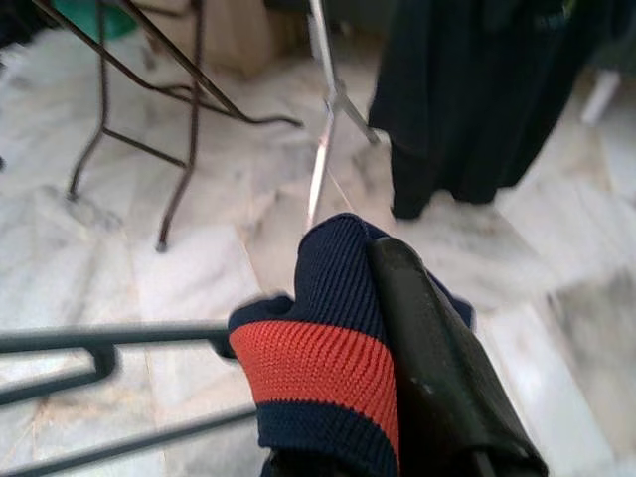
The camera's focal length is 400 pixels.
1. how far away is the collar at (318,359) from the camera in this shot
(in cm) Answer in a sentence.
The z-distance from the camera to the collar at (318,359) is 6.0 cm.
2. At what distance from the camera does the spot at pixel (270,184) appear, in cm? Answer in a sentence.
The distance from the camera to the spot at pixel (270,184) is 116.4 cm.
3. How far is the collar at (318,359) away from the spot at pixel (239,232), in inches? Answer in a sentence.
As the crow flies, the collar at (318,359) to the spot at pixel (239,232) is 40.3 in.
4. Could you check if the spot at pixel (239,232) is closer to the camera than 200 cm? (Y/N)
Y
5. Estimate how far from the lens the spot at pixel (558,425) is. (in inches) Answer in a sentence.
From where the picture was taken, the spot at pixel (558,425) is about 28.7 in away.
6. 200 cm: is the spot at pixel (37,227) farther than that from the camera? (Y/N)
N
